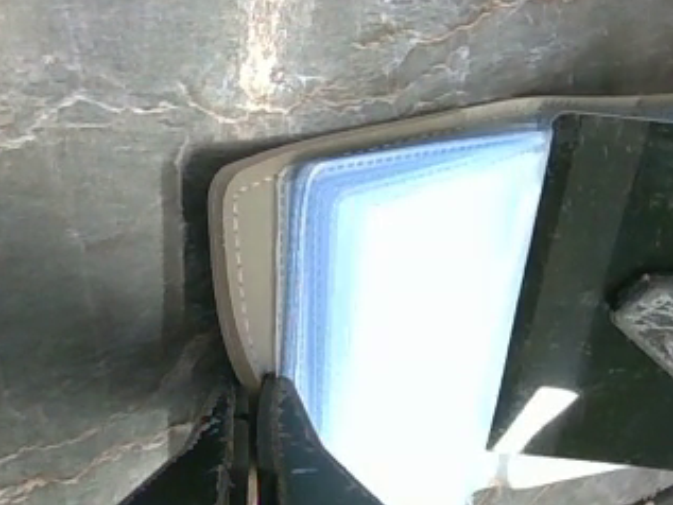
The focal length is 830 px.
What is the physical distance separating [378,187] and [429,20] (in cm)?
3.1

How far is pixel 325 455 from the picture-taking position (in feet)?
0.348

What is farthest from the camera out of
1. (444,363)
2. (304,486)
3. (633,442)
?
(633,442)

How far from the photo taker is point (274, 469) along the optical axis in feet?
0.329

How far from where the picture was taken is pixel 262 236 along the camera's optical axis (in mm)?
136

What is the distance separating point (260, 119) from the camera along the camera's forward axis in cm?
13.4

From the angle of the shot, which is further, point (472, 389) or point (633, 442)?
point (633, 442)

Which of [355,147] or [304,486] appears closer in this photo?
[304,486]

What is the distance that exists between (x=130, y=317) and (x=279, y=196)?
0.031 meters

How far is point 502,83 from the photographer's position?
0.169 metres

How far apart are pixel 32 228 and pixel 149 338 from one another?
3.0 cm

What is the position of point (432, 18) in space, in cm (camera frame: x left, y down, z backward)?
(-1.6, -4.1, -15.0)

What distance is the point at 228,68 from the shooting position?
0.127m

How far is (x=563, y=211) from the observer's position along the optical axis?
0.570ft

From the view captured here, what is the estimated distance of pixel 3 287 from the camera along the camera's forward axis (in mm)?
115

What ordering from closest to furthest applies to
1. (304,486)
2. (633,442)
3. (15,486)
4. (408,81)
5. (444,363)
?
(304,486)
(15,486)
(408,81)
(444,363)
(633,442)

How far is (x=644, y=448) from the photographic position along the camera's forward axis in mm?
209

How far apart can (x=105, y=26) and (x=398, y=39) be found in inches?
2.16

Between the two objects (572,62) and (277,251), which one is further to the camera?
(572,62)

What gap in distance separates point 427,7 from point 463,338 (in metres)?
0.067

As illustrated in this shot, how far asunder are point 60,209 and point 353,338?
0.061 metres

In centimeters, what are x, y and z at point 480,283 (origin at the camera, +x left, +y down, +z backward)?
(-2.9, 0.6, -17.1)

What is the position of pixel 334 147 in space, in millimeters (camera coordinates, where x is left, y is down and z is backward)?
(1, -18, -143)
